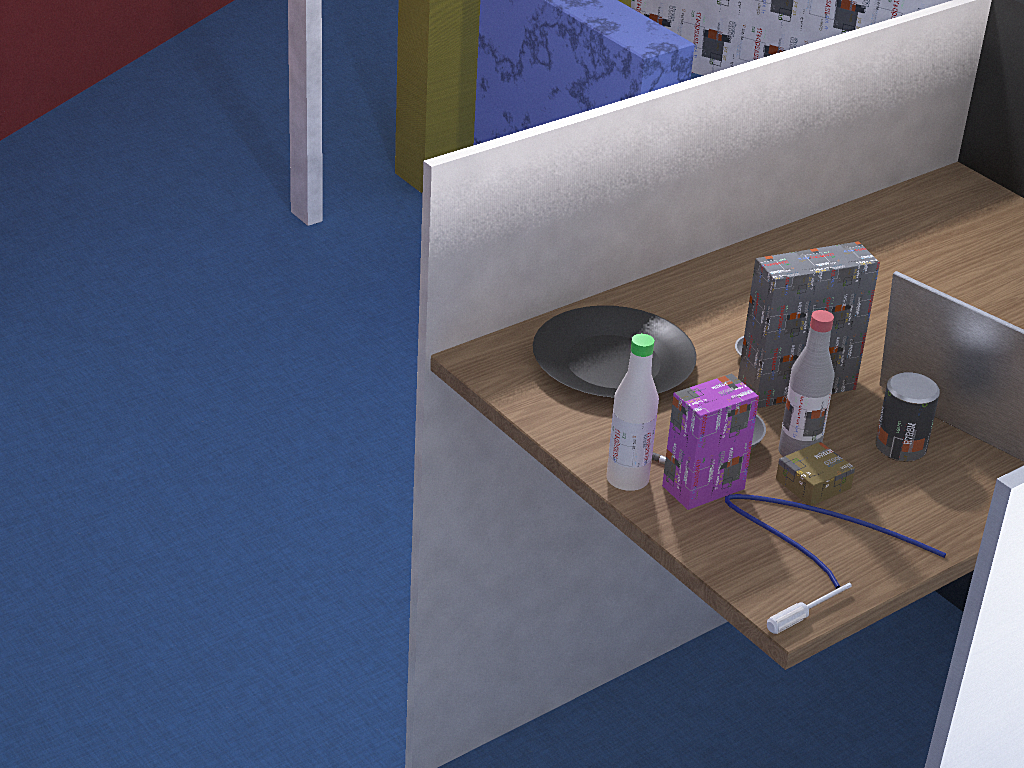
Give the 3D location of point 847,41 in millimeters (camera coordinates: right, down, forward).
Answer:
(548, -560, 3149)

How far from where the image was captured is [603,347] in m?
2.948

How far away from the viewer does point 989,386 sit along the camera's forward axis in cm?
274.2

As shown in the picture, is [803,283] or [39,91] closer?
[803,283]

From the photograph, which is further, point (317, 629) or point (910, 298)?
point (317, 629)

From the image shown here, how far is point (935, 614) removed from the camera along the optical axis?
152.57 inches

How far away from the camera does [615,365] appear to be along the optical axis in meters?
2.910

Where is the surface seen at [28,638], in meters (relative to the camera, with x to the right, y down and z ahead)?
(-0.923, 0.486, 3.679)

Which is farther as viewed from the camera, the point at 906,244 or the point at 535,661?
the point at 535,661

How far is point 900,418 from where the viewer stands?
8.902 ft

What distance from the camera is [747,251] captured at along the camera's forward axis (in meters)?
3.214

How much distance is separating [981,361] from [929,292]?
12.2cm

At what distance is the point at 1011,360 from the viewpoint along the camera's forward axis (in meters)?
2.688

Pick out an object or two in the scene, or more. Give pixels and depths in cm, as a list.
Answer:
- screwdriver [798, 612]: 245.0 cm

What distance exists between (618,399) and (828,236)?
2.695 feet

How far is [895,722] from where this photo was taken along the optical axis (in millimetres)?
3618

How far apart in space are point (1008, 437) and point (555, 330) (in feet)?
2.269

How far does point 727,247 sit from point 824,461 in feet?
2.093
